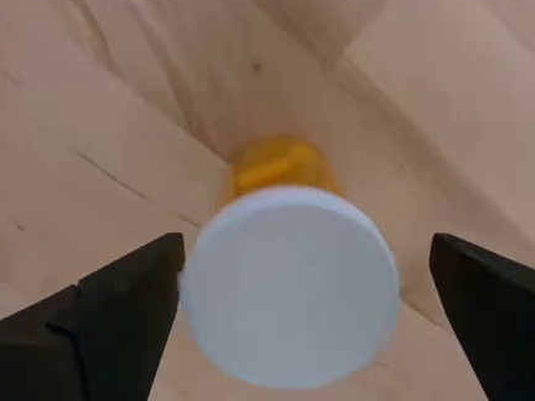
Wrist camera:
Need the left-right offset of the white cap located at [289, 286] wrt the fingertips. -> left by 0.8 cm
